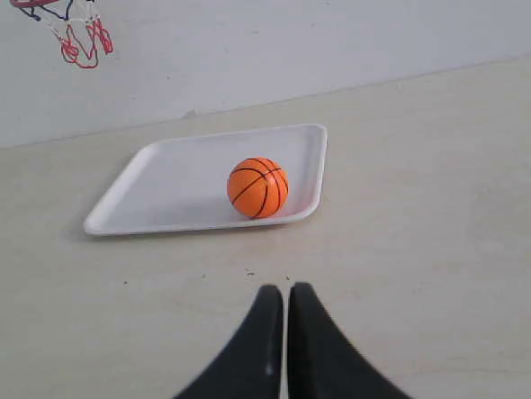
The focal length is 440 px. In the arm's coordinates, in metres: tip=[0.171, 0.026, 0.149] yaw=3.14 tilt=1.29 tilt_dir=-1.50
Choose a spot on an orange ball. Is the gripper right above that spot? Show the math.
Orange ball: at (257, 187)
Where the gripper would land: below the image
Gap right in the image: about -0.057 m
Gap up in the image: about 0.260 m
Image right, in the arm's axes = (cos(yaw), sin(yaw)) = (cos(3.14), sin(3.14)) = (-1.000, 0.002)
Image up, in the arm's axes = (-sin(yaw), cos(yaw)) = (-0.002, -1.000)
Move = gap right * image right + gap up * image up = -0.057 * (-1.000, 0.002) + 0.260 * (-0.002, -1.000) = (0.056, -0.260) m
New position = tip + move = (0.171, 0.026) + (0.056, -0.260) = (0.227, -0.234) m
Length of the move = sqrt(0.056^2 + (-0.260)^2) = 0.266 m
Lined up (within 0.02 m)? 0.266 >= 0.02, so no
